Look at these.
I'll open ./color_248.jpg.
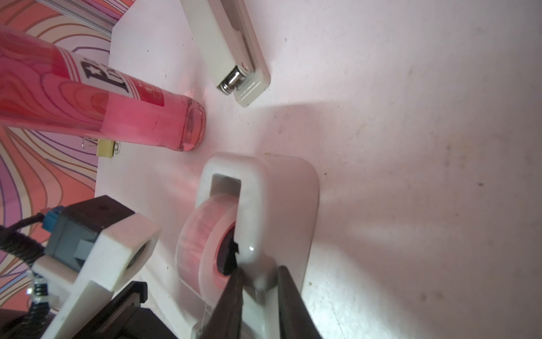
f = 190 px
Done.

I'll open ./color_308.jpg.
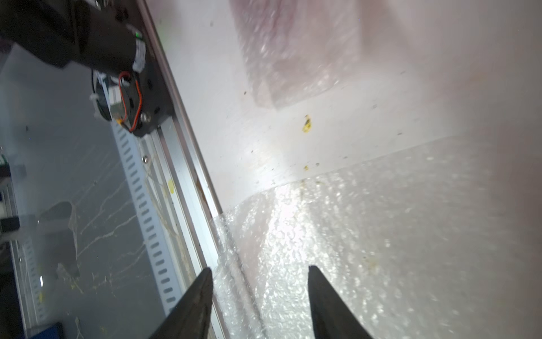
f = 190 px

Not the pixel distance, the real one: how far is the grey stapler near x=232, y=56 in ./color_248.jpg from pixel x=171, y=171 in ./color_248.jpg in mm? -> 162 mm
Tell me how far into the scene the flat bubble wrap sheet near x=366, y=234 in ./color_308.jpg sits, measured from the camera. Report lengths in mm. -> 158 mm
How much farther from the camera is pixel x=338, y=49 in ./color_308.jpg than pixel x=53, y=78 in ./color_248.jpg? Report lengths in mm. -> 53 mm
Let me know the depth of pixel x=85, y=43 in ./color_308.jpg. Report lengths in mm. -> 198 mm
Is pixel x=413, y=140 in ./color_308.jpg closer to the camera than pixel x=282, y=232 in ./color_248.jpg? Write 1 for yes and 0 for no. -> 0
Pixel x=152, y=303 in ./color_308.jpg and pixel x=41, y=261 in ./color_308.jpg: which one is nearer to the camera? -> pixel x=152, y=303 in ./color_308.jpg
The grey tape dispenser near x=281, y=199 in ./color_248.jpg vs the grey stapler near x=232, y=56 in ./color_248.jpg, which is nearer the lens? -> the grey tape dispenser
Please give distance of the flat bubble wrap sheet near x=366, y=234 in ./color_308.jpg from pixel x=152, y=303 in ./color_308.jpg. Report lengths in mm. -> 277 mm
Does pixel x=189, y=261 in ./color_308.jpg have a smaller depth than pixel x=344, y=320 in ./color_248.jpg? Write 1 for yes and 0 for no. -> 0
